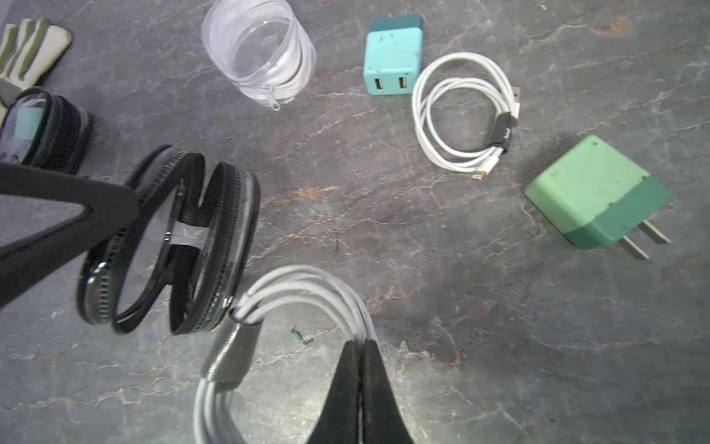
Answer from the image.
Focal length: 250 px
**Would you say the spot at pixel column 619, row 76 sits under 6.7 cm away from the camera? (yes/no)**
no

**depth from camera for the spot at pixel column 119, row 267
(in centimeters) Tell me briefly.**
Close to 10.9 cm.

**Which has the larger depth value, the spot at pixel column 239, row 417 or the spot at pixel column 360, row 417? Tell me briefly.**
The more distant is the spot at pixel column 239, row 417.

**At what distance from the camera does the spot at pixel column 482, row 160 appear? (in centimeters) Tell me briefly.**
Somewhere near 16.3 cm.

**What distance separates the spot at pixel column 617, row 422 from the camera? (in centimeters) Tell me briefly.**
Maybe 12.7 cm.

